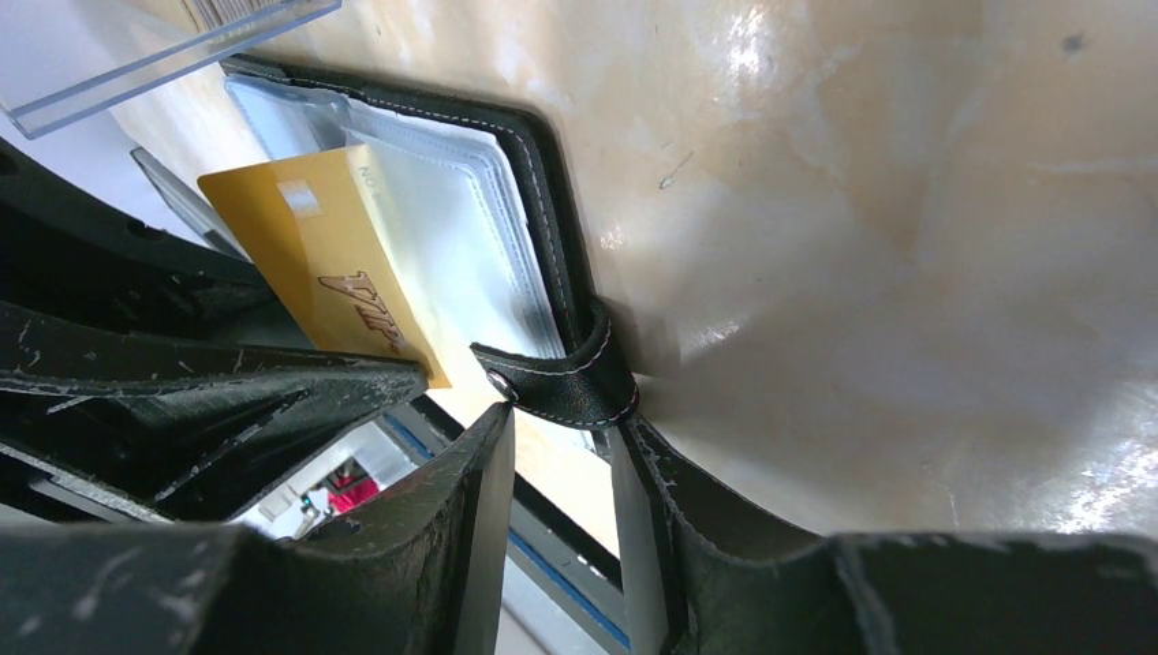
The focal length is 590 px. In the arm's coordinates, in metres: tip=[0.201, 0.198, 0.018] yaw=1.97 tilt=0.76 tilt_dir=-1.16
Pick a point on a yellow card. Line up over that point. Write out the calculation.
Yellow card: pixel (291, 204)
Going straight down, the gripper lands at: (592, 387)
Offset right in the image ≈ -0.077 m
Offset up in the image ≈ 0.034 m
Image right, in the arm's axes = (cos(yaw), sin(yaw)) = (cos(1.97), sin(1.97)) = (-0.389, 0.921)
Image up, in the arm's axes = (-sin(yaw), cos(yaw)) = (-0.921, -0.389)
Move = offset right × image right + offset up × image up = -0.077 × (-0.389, 0.921) + 0.034 × (-0.921, -0.389) = (-0.001, -0.084) m
New position = tip + move = (0.201, 0.198) + (-0.001, -0.084) = (0.200, 0.114) m
Distance to move = √((-0.001)² + (-0.084)²) = 0.084 m
Lined up before the move (within 0.02 m)? 0.084 ≥ 0.02, so no
